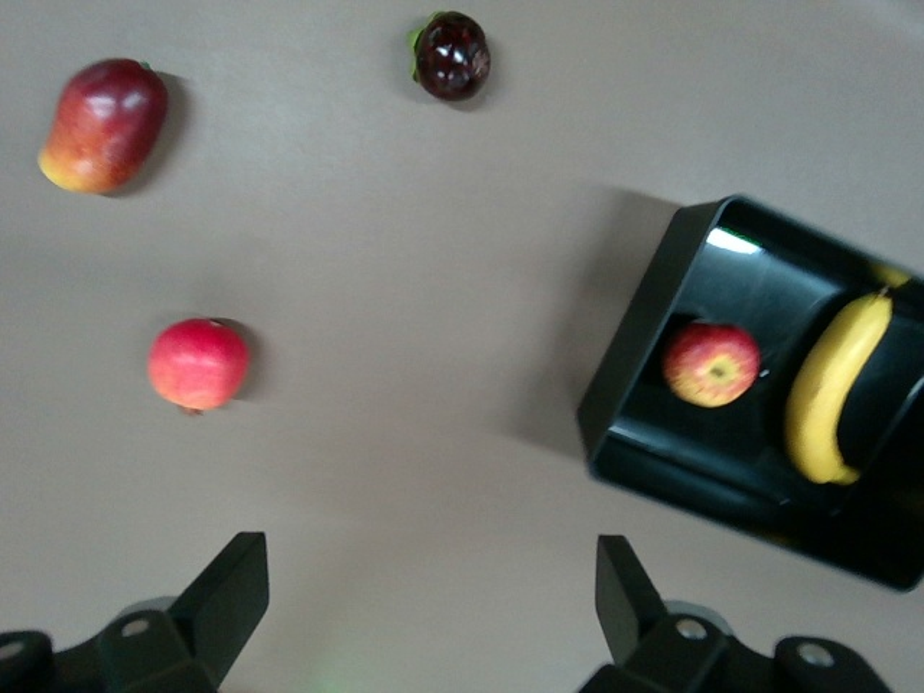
To separate the apple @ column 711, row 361 from the gripper, is it good advice to move the apple toward the camera image's left?
No
Relative to the apple, is a leftward gripper move in the camera view a move toward or away from it?
Away from
For someone standing behind the camera and looking the same way, is the pinkish pomegranate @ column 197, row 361 to their left or right?
Left
To drag the box @ column 737, row 263 away from the centre of the photo, which way should it be pulled, left or right?
Right
